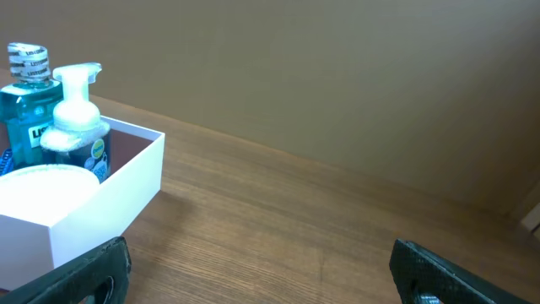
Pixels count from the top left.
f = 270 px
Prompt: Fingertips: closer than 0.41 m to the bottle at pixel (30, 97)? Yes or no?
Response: Yes

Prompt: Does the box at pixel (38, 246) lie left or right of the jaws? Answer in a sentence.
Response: Aligning the TCP with the box at pixel (38, 246) requires a shift to the left.

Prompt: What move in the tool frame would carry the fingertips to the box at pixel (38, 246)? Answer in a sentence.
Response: In the end effector's own frame, reaching the box at pixel (38, 246) takes a move of 0.173 m to the left, 0.079 m down and 0.083 m forward.

